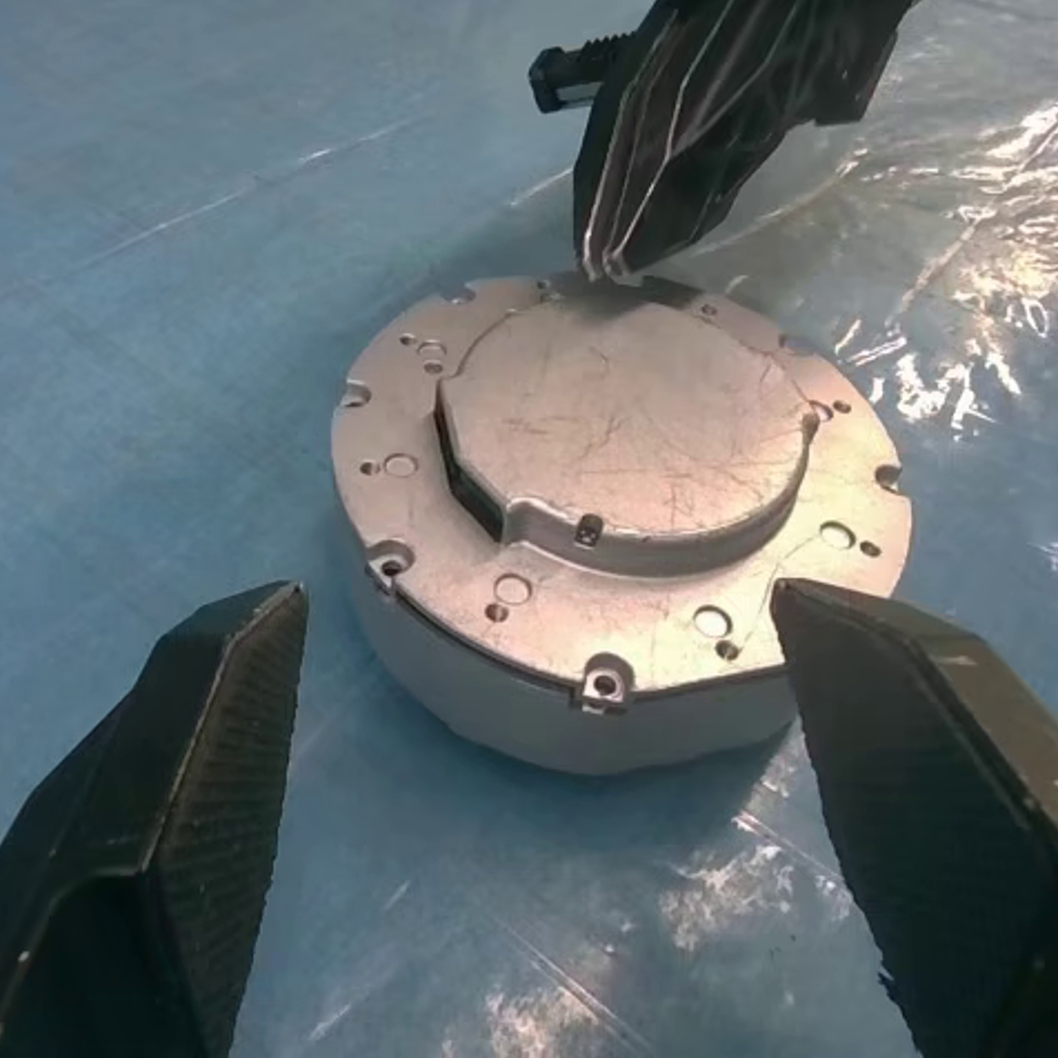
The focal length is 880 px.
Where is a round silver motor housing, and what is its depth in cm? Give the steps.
Pixel: (585, 470)
Edge pixels: (351, 556), (897, 476)
Apparent size = √((897 − 351)² + (556 − 476)²) = 552 px
Real size ≈ 8.9 cm
Distance from the camera = focal length × real size ÷ apparent size = 880 × 8.9 ÷ 552 = 14.2 cm
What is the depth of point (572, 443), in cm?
13.5
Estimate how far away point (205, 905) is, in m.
0.070
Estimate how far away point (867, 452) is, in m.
0.143
